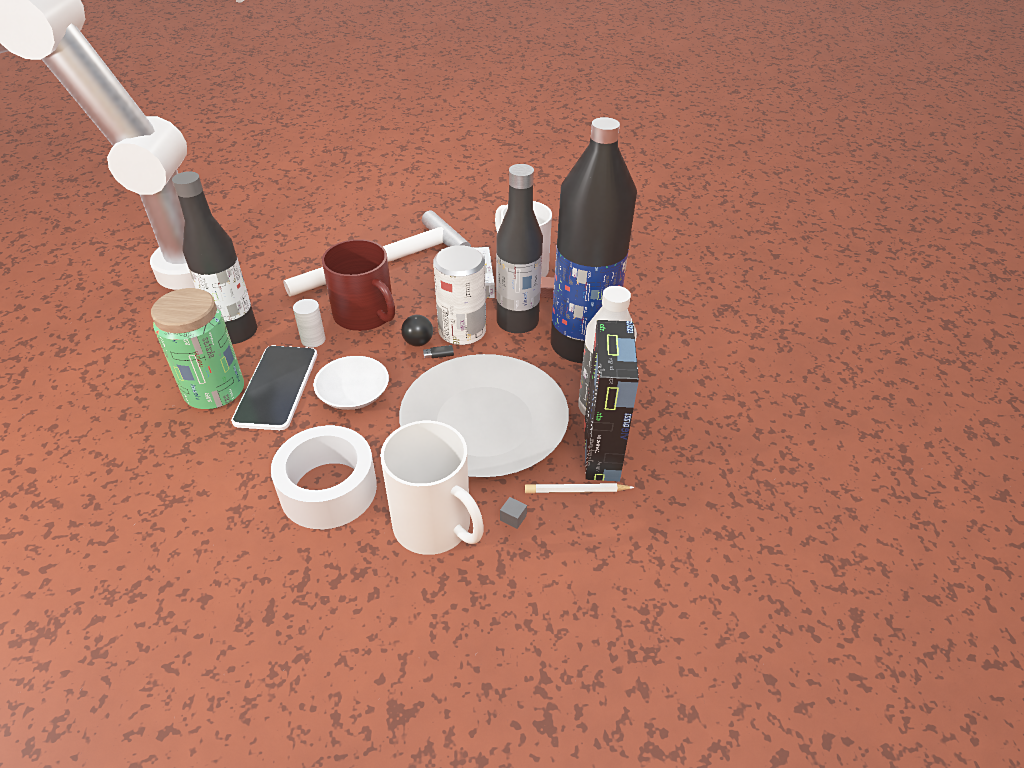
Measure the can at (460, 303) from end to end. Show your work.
Real span ≈ 13.2 cm
Opposite edges: (458, 245), (462, 344)
Span in the image = √((462 − 458)² + (344 − 245)²) = 99 px
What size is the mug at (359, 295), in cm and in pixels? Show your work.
Real span ≈ 12.7 cm
Opposite edges: (351, 240), (365, 329)
Span in the image = √((365 − 351)² + (329 − 240)²) = 90 px
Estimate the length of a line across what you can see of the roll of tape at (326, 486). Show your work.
Real span ≈ 11.5 cm
Opposite edges: (312, 428), (337, 526)
Span in the image = √((337 − 312)² + (526 − 428)²) = 101 px
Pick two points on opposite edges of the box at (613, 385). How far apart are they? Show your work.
Real span ≈ 18.1 cm
Opposite edges: (602, 479), (621, 321)
Span in the image = √((621 − 602)² + (479 − 321)²) = 159 px
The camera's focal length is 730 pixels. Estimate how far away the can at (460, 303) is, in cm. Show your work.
Depth = focal length × real span / span in the image = 730 × 13.2 / 99 = 97.3 cm
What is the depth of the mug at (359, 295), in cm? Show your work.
Depth = focal length × real span / span in the image = 730 × 12.7 / 90 = 103.0 cm
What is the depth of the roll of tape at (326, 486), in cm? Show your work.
Depth = focal length × real span / span in the image = 730 × 11.5 / 101 = 83.1 cm
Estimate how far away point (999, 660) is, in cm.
68.8
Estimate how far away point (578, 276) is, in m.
0.882
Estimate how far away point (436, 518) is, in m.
0.720
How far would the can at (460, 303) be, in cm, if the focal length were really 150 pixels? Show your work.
Depth = focal length × real span / span in the image = 150 × 13.2 / 99 = 20.0 cm
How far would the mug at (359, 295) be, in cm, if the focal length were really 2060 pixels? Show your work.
Depth = focal length × real span / span in the image = 2060 × 12.7 / 90 = 290.7 cm
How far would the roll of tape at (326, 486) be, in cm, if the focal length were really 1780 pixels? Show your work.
Depth = focal length × real span / span in the image = 1780 × 11.5 / 101 = 202.7 cm
